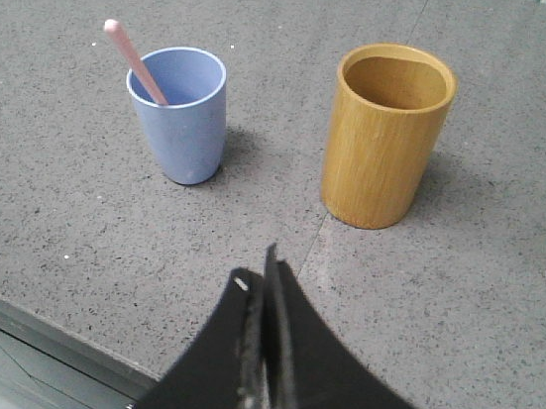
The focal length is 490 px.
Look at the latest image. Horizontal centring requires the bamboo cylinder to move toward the left.
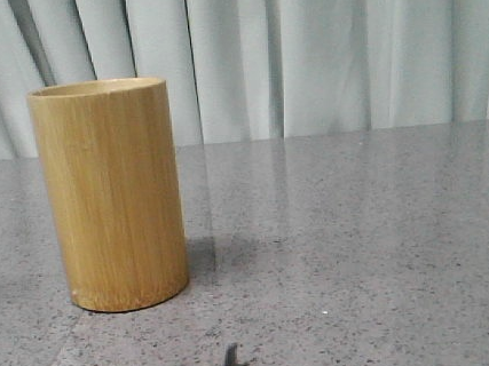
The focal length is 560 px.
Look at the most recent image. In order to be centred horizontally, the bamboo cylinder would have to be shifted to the right.
